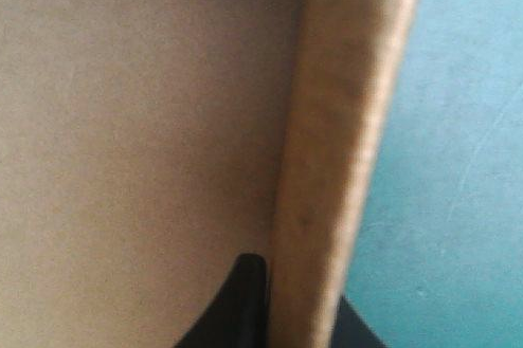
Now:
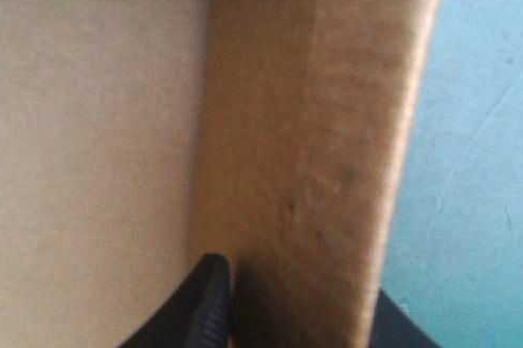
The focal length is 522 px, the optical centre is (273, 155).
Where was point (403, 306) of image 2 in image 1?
[420, 294]
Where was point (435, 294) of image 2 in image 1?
[456, 282]
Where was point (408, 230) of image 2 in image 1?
[427, 211]
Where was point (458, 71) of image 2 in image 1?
[488, 34]
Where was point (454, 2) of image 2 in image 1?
out of view
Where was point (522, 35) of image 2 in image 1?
out of view
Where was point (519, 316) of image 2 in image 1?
out of view
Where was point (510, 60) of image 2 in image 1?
out of view
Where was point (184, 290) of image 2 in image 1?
on the gripper
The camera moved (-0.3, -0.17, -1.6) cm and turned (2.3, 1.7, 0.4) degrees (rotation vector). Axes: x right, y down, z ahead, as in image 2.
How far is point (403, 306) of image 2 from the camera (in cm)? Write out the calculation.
In image 1: (420, 294)
Lens distortion: small
With the camera's turn undone = (420, 294) rotated by (-2.3, -1.7, -0.4) degrees = (406, 315)
Shift in y = 315 - 306 = 9 px, too small to triangulate
Depth: about 18.9 cm
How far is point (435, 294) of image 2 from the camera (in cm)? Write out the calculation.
In image 1: (456, 282)
Lens distortion: small
With the camera's turn undone = (456, 282) rotated by (-2.3, -1.7, -0.4) degrees = (442, 302)
Shift in y = 302 - 294 = 8 px, too small to triangulate
Depth: about 18.8 cm
